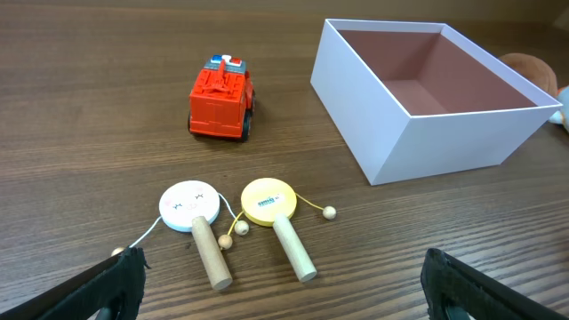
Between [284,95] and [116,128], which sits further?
[284,95]

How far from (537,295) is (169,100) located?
0.416 metres

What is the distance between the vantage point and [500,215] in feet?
0.981

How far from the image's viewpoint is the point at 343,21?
1.183 feet

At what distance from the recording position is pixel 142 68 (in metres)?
0.387

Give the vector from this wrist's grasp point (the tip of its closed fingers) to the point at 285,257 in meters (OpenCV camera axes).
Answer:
(0.002, 0.046, 0.141)

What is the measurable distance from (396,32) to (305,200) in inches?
10.87

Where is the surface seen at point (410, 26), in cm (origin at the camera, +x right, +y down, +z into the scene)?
(17.1, -18.3, 39.1)

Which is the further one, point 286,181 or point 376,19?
point 376,19

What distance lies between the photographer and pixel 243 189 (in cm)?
27.5

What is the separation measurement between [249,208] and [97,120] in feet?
0.661

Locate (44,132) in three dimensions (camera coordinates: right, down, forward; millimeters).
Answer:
(-244, -29, 289)

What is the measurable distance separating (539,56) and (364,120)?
0.606 m

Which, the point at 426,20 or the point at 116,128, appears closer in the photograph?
the point at 116,128

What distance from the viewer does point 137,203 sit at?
9.86 inches

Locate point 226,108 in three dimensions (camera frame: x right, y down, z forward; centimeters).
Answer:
(-5.3, -4.8, 26.3)

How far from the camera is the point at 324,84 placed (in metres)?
0.373

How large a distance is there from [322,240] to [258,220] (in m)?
0.059

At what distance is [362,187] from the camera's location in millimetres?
299

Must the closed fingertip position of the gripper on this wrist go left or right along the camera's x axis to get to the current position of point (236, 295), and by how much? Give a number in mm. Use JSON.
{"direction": "left", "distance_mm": 34}

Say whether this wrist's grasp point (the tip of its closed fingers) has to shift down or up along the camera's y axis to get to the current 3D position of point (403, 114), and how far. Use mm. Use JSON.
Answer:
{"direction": "up", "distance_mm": 72}

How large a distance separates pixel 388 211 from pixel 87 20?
0.523 m

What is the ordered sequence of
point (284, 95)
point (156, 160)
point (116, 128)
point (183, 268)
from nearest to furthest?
1. point (183, 268)
2. point (156, 160)
3. point (116, 128)
4. point (284, 95)

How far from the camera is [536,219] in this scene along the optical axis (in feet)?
0.995

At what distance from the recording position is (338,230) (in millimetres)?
260

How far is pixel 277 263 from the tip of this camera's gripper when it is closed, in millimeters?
145

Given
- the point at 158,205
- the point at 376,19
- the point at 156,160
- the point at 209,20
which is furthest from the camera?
the point at 376,19
